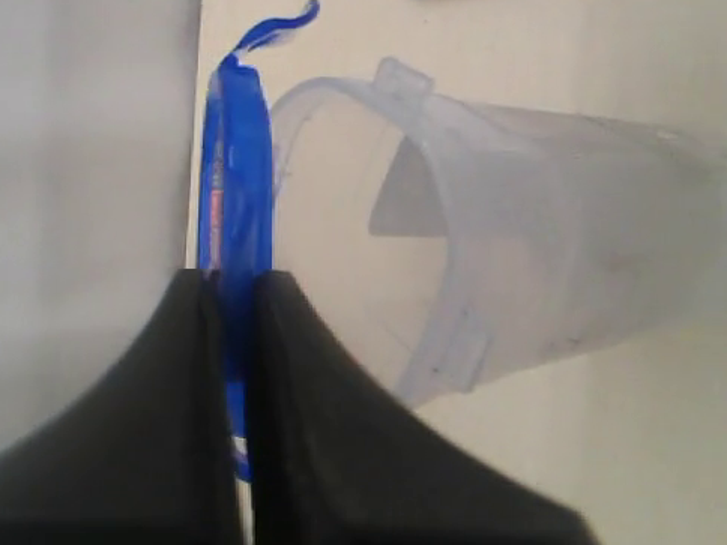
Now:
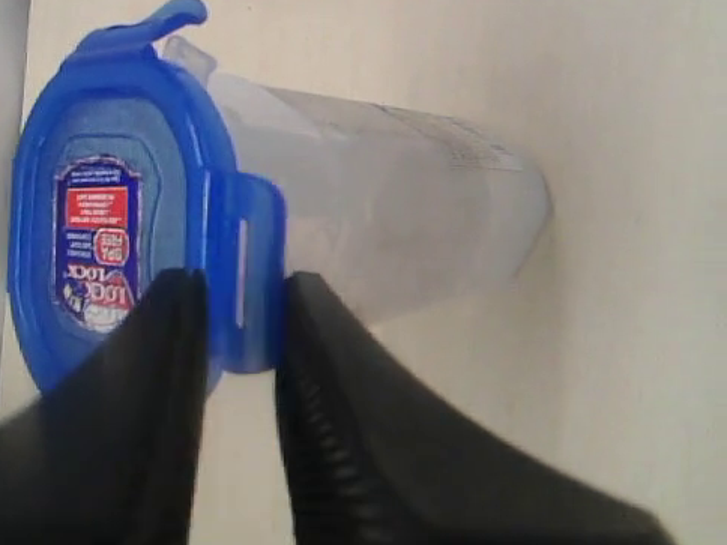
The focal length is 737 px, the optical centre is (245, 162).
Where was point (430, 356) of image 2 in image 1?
[647, 388]
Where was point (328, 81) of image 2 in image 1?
[516, 93]
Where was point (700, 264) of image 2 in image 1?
out of view
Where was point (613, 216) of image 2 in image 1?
out of view
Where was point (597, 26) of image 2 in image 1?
out of view
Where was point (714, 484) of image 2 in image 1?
out of view
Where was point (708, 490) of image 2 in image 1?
out of view
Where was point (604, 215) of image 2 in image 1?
out of view
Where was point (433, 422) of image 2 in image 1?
on the gripper
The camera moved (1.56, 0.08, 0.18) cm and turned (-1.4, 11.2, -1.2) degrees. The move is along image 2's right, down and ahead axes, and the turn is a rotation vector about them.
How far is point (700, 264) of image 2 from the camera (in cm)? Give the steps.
In image 1: out of view, so can't triangulate
Depth by eye ≈ 23.0 cm
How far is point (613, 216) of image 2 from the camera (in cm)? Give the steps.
In image 1: out of view, so can't triangulate
Depth by eye ≈ 24.9 cm
